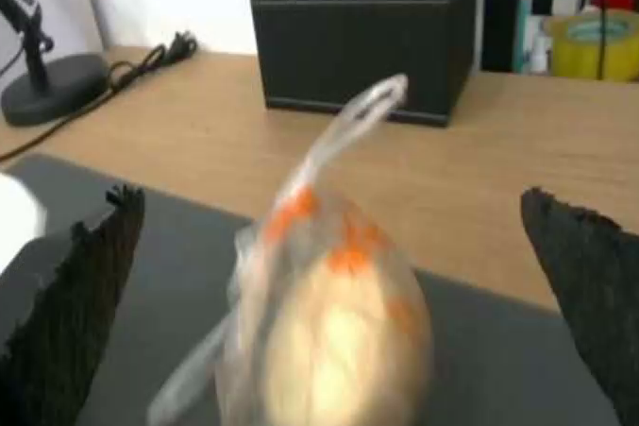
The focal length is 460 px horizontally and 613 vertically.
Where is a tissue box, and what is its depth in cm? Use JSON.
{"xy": [368, 37], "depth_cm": 42.7}
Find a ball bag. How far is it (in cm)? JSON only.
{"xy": [328, 365], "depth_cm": 19.5}
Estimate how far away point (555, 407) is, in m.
0.230
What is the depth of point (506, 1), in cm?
59.1
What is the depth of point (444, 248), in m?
0.322
